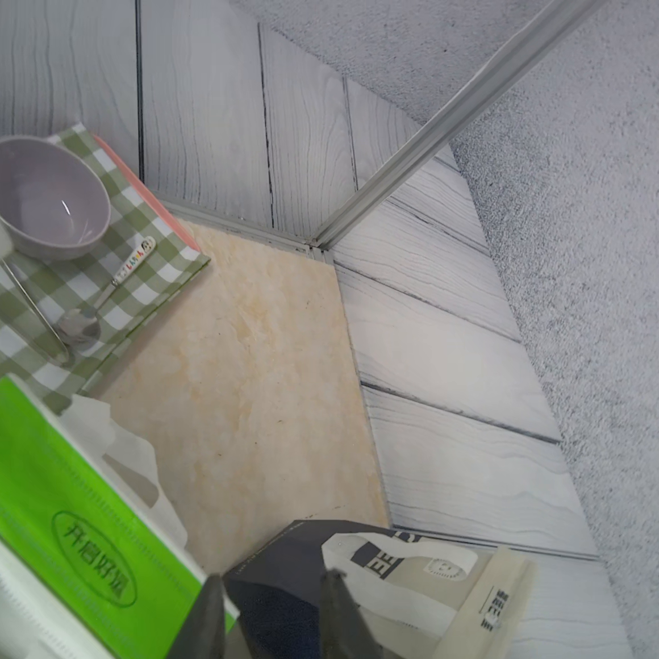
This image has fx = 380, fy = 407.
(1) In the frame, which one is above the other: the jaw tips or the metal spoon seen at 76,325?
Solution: In the frame, the metal spoon seen at 76,325 is above the jaw tips.
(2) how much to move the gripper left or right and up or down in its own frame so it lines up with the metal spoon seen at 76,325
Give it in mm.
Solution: It's 206 mm left and 54 mm down.
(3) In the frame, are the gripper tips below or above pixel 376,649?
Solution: In the frame, the gripper tips are above pixel 376,649.
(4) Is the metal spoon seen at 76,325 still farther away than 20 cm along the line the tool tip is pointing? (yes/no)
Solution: Yes.
